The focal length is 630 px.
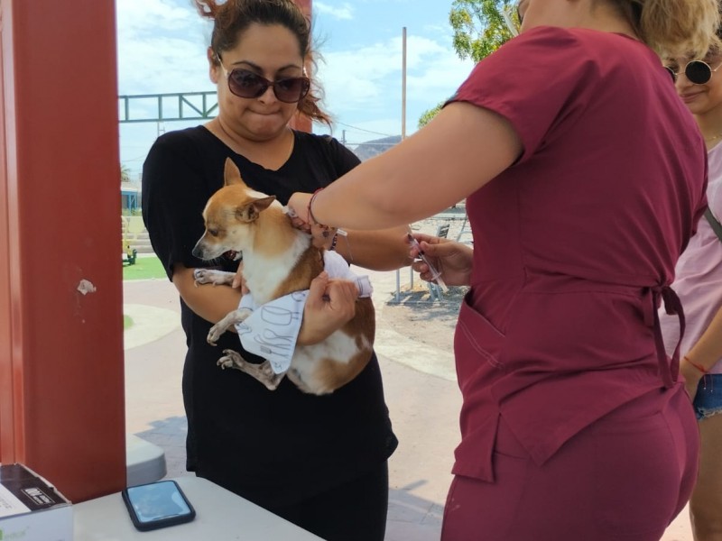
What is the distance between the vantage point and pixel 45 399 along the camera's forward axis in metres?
1.17

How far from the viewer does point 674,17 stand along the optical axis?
108 centimetres

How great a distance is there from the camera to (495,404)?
103 cm

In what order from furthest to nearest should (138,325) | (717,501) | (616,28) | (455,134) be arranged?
1. (138,325)
2. (717,501)
3. (616,28)
4. (455,134)

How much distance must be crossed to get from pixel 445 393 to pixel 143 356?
3.26m

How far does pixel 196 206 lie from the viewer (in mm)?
1339

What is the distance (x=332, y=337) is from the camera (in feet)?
4.41

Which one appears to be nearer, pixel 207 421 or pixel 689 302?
pixel 207 421

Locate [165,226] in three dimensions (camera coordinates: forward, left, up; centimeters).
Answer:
(132, 41, 9)

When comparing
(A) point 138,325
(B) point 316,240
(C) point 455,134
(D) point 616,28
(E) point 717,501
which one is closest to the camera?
(C) point 455,134

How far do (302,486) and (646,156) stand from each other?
98 centimetres

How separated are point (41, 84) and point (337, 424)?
36.3 inches

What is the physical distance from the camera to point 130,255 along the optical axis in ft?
46.4

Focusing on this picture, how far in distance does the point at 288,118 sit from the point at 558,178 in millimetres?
726

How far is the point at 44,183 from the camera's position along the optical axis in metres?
1.14

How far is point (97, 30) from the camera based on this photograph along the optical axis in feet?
3.89

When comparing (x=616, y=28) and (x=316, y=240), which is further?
(x=316, y=240)

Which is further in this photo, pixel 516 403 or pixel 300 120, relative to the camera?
pixel 300 120

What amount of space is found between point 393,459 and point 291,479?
2.87 metres

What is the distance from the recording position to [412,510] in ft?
11.3

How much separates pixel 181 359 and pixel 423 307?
13.5ft

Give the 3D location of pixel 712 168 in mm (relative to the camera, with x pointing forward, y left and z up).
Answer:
(2016, -1130, 329)

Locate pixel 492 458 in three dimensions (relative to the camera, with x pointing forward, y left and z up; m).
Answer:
(1.01, -0.21, -0.30)
